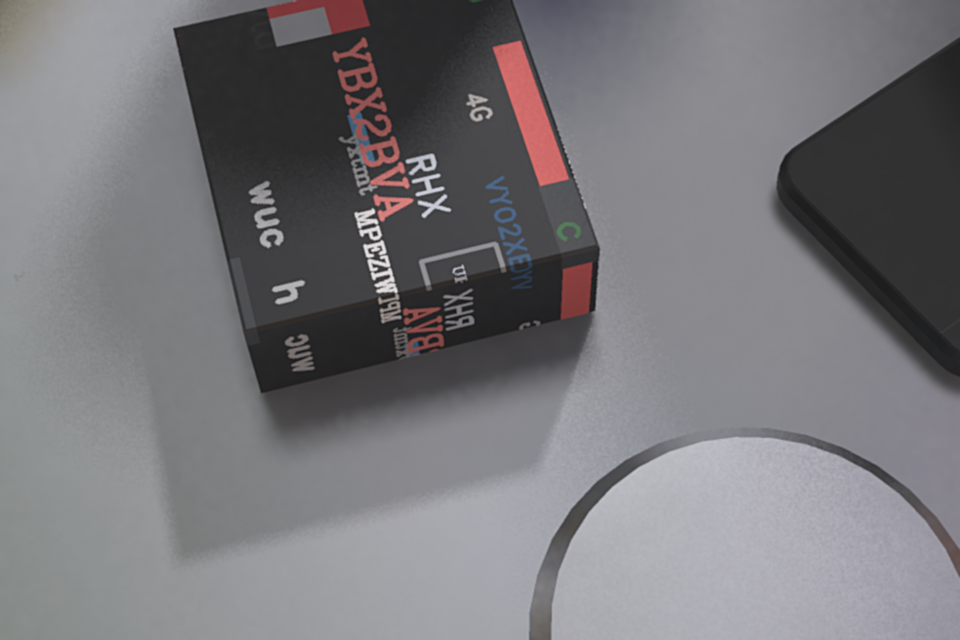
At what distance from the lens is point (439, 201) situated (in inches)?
14.75

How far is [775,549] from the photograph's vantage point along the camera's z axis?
329 mm

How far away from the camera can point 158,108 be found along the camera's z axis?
0.42 meters

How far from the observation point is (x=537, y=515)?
371 mm

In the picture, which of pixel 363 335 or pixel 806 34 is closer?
pixel 363 335

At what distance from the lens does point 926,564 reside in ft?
1.07

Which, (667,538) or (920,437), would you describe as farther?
(920,437)

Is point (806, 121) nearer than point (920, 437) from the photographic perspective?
No

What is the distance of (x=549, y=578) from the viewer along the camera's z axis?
0.33m

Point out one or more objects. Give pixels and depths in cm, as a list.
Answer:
- box (384, 180): 37.7 cm

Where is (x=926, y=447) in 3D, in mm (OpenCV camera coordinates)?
(96, 27, 376)

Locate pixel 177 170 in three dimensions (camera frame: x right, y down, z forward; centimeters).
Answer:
(-7.1, -3.5, 41.4)

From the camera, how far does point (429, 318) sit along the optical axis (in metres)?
0.38

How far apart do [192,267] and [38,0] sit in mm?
90

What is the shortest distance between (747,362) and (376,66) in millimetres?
105

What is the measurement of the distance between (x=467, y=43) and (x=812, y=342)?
0.334 ft

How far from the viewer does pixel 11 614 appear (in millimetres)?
362

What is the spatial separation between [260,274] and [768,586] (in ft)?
0.40
